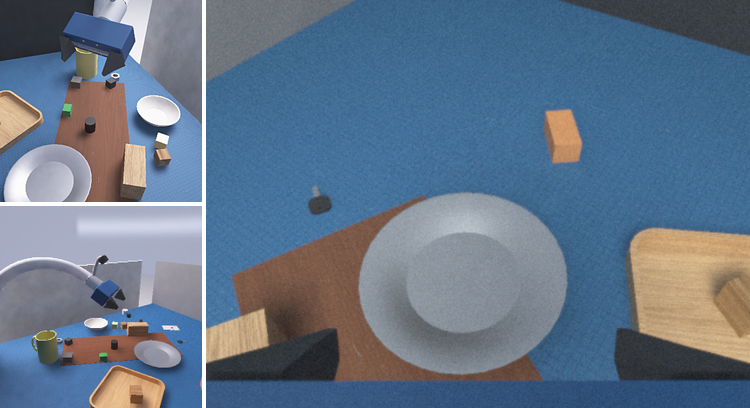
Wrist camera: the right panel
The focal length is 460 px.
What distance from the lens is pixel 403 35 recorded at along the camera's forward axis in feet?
2.441

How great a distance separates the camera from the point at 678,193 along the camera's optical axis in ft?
1.690

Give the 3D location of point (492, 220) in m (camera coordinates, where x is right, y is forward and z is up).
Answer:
(0.016, 0.480, -0.017)

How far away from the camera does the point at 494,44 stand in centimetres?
72.0

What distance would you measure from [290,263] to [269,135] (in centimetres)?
21.1

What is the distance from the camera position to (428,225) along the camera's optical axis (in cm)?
47.8

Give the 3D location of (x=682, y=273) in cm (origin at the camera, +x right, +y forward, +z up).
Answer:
(19.7, 44.5, -6.7)

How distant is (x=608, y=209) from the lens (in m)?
0.502

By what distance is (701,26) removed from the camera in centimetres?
69.8

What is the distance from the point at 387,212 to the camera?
0.503 metres

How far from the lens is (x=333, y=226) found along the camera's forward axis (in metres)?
0.494

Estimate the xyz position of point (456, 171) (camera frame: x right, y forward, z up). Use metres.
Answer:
(-0.025, 0.543, 0.039)

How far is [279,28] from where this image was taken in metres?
0.728
